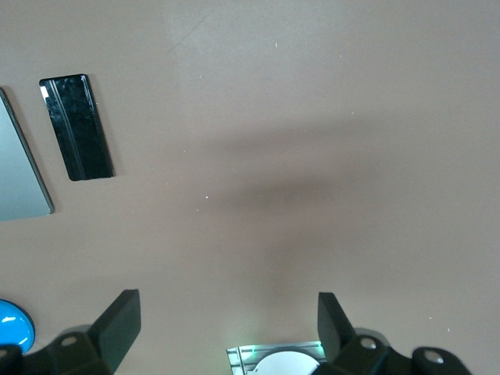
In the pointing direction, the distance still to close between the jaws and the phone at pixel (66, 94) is 30 centimetres.
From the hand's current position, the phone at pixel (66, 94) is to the left.
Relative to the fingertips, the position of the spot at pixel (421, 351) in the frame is lower.
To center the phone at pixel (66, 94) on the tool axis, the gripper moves 26 centimetres left and 17 centimetres up.
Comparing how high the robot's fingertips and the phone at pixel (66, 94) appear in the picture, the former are lower.
